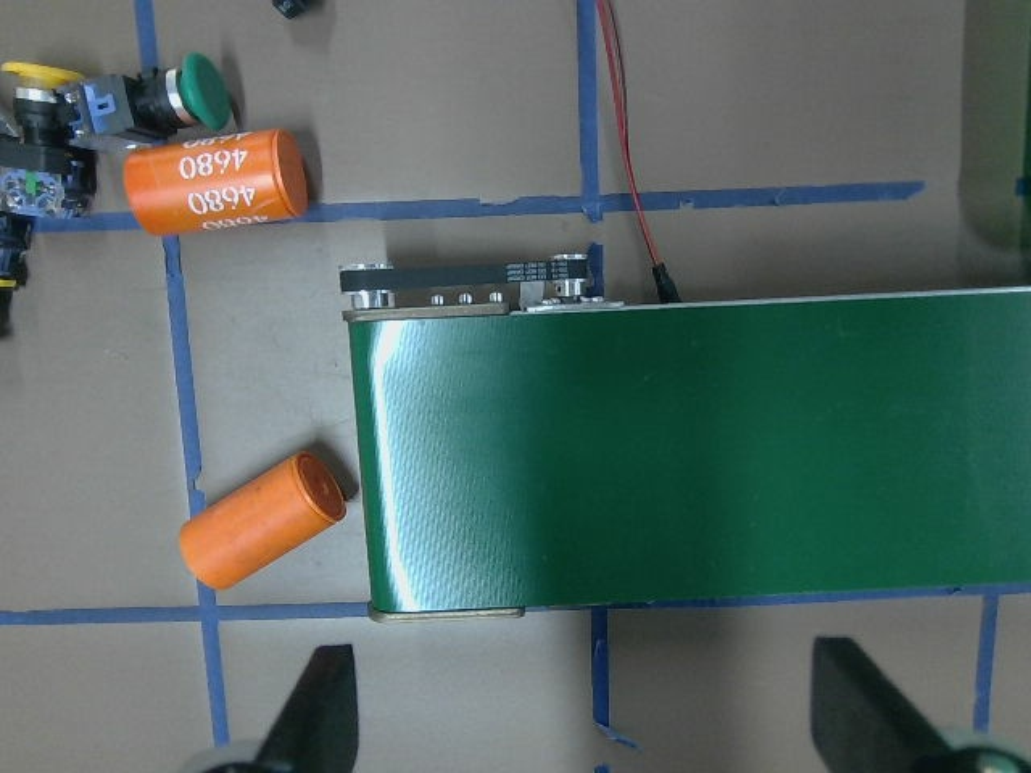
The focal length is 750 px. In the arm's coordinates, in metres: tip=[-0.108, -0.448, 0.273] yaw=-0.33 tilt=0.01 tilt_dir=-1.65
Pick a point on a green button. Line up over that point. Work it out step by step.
Green button: at (202, 87)
Where the gripper would land: (546, 451)
Gap right in the image ≈ -0.170 m
Gap up in the image ≈ 0.186 m
Image right, in the arm's axes = (cos(yaw), sin(yaw)) = (cos(-0.33), sin(-0.33)) = (0.946, -0.324)
Image up, in the arm's axes = (-sin(yaw), cos(yaw)) = (0.324, 0.946)
Move = gap right × image right + gap up × image up = -0.170 × (0.946, -0.324) + 0.186 × (0.324, 0.946) = (-0.101, 0.231) m
Goal = tip + move = (-0.108, -0.448) + (-0.101, 0.231) = (-0.209, -0.217) m
Distance to move = √((-0.101)² + 0.231²) = 0.252 m
Already lined up (within 0.02 m)? 0.252 ≥ 0.02, so no
